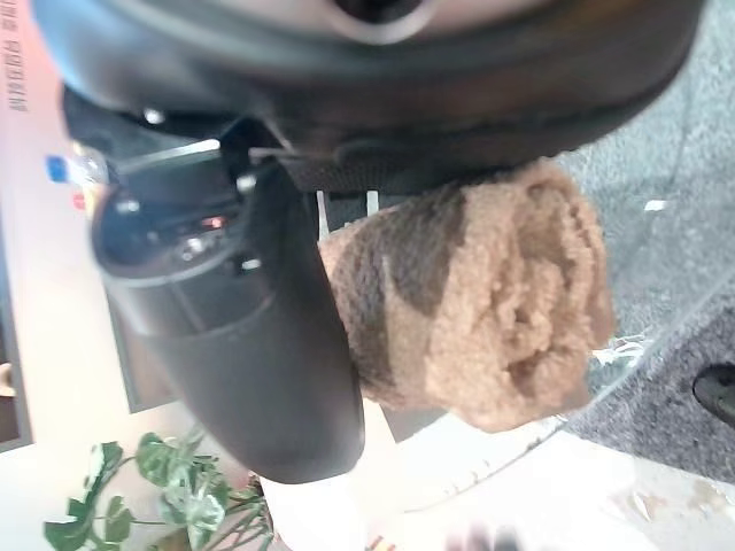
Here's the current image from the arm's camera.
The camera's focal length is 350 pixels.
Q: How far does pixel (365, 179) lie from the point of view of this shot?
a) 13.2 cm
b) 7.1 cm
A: b
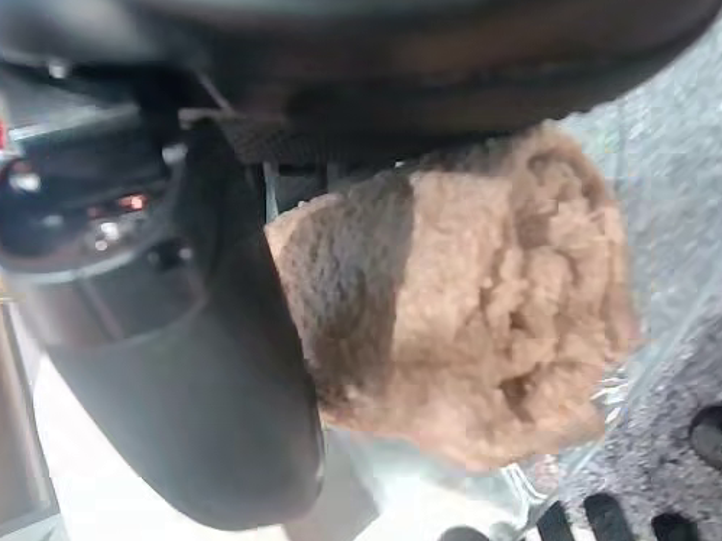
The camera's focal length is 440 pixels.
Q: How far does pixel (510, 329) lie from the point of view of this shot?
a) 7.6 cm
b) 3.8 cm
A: a
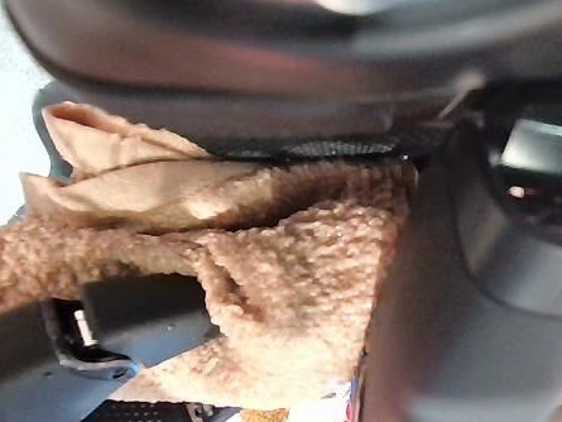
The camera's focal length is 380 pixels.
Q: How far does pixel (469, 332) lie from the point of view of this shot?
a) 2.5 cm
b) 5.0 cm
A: b
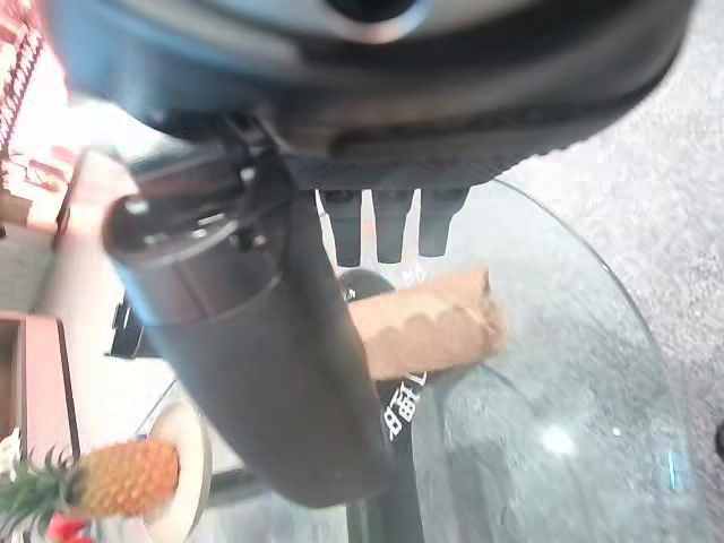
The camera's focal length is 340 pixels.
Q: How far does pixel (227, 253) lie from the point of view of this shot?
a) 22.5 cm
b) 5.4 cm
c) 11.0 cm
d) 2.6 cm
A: b
